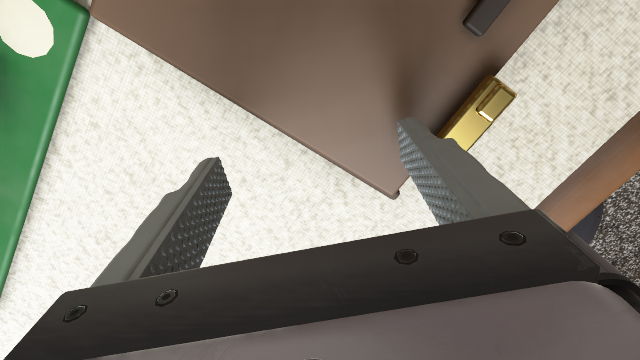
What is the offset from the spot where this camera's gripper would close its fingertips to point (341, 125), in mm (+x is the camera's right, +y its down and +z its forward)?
(17, -19, 8)

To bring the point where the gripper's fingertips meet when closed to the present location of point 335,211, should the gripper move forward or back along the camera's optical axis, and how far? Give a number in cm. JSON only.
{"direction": "forward", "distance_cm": 9.1}

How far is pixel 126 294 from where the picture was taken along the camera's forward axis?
0.075 meters

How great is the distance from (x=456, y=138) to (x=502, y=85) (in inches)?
1.30

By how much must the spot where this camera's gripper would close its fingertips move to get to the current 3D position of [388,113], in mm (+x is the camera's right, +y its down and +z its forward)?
(43, -26, 5)

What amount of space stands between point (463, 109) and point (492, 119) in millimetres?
15

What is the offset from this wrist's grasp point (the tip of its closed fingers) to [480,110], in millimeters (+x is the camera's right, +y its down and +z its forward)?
(86, -23, -13)

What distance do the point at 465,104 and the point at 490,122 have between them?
16mm

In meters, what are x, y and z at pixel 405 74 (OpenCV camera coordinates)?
(0.045, -0.056, 0.181)

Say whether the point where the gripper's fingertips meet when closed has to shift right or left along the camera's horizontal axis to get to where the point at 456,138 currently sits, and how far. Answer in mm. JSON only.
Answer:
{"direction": "right", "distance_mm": 78}

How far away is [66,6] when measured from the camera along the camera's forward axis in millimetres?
205

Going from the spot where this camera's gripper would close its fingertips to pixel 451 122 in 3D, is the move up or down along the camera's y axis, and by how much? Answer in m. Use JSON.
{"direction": "up", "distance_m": 0.019}

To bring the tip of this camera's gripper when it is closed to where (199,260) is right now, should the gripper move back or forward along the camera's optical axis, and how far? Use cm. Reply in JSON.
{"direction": "back", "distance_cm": 4.8}

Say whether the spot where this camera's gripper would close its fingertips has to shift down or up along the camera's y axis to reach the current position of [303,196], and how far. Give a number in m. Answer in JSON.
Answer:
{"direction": "down", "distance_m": 0.025}

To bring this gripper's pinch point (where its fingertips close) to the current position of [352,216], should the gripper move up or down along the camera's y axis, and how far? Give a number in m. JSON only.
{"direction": "down", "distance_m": 0.041}

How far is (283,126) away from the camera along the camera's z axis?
0.193 m

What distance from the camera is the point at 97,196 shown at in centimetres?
27.2

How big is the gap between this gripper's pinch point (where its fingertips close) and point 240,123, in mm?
84

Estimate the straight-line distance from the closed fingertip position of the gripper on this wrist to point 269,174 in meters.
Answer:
0.084

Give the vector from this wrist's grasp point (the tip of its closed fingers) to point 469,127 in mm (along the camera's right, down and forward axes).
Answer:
(84, -16, -5)
